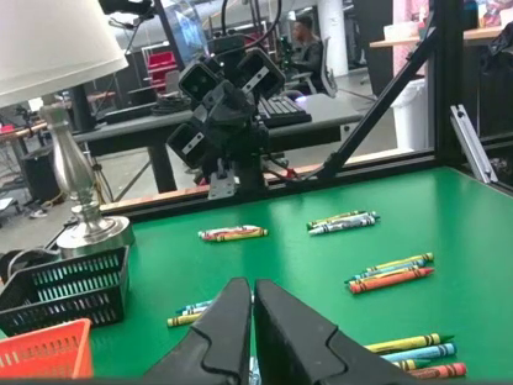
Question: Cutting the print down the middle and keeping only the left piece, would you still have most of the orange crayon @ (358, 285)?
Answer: no

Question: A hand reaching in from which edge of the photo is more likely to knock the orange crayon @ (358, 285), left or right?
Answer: right

